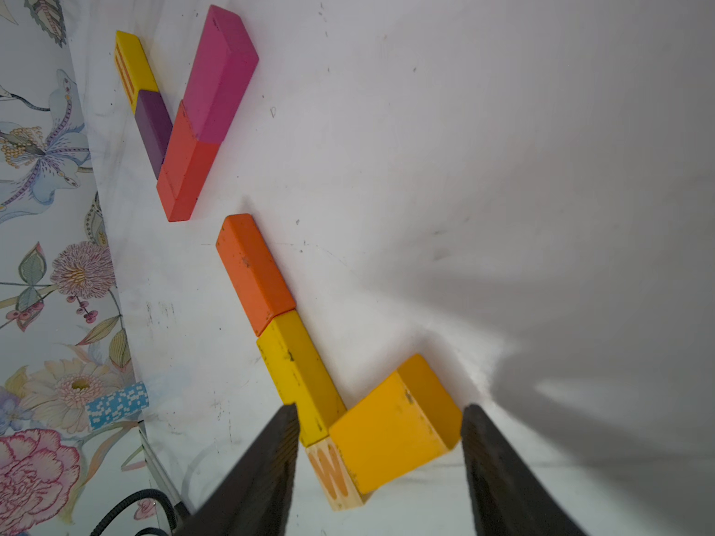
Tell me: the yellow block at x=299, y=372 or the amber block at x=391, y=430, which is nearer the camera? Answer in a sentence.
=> Of the two, the yellow block at x=299, y=372 and the amber block at x=391, y=430, the one nearest the camera is the amber block.
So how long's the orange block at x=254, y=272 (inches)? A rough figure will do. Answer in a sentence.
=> In the real world, the longest dimension of the orange block at x=254, y=272 is about 2 in.
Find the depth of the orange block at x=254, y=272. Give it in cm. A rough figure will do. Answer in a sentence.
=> The depth of the orange block at x=254, y=272 is 16 cm.
